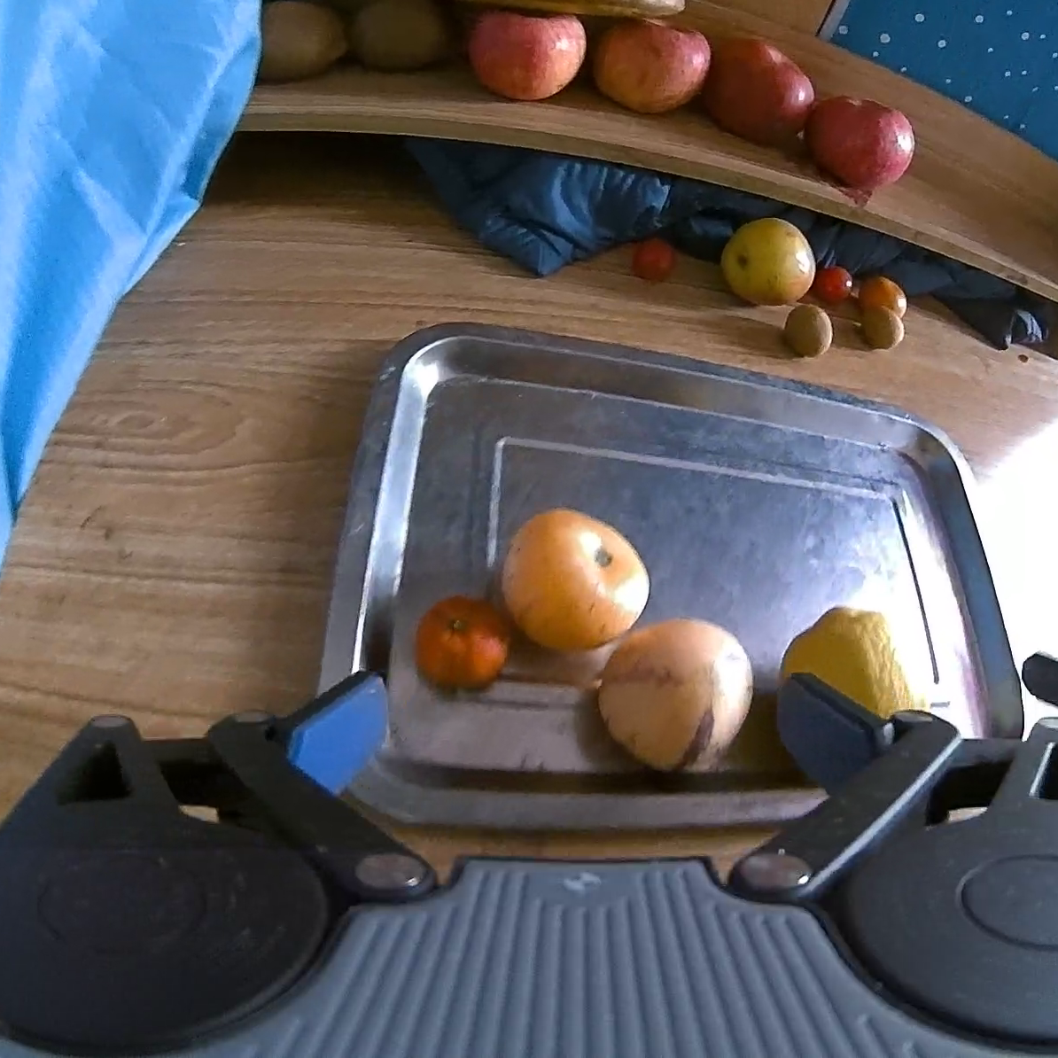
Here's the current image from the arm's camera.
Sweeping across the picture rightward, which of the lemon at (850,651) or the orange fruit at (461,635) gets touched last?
The lemon

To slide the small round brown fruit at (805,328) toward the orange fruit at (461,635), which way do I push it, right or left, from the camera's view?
Left

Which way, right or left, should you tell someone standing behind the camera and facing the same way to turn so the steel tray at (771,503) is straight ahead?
Right

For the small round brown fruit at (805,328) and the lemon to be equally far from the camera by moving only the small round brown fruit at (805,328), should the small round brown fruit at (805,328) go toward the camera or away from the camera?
Toward the camera

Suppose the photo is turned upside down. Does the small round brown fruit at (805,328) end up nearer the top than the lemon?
No

